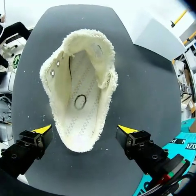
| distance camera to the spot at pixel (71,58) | 0.184 m |
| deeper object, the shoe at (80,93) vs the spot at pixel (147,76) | The spot at pixel (147,76) |
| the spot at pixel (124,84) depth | 0.212 m |
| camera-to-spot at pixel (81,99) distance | 0.173 m |
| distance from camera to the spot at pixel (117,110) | 0.196 m |
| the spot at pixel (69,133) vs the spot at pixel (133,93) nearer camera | The spot at pixel (69,133) |
